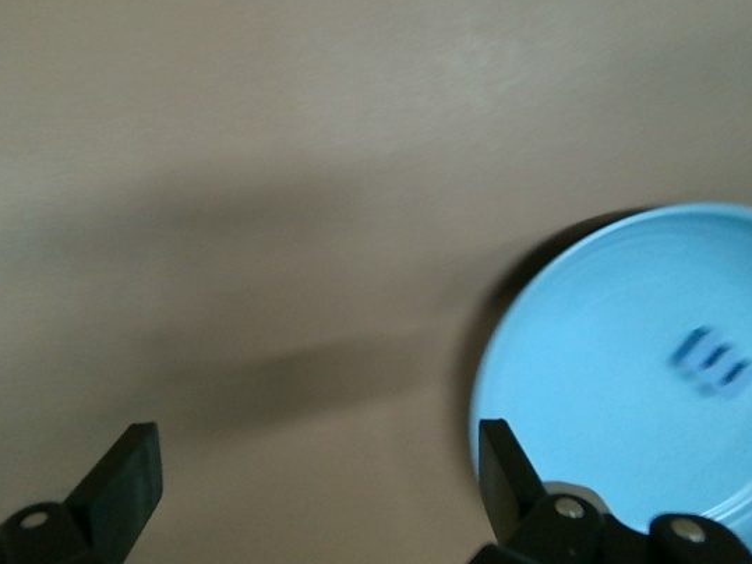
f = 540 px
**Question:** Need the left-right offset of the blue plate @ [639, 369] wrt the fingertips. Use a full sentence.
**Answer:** The lateral offset of the blue plate @ [639, 369] from the gripper fingertips is 15.3 centimeters to the right.

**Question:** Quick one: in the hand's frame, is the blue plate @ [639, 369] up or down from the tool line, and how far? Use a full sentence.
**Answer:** The up/down move of the end effector in its own frame that lines it up with the blue plate @ [639, 369] is 2.1 centimeters down.

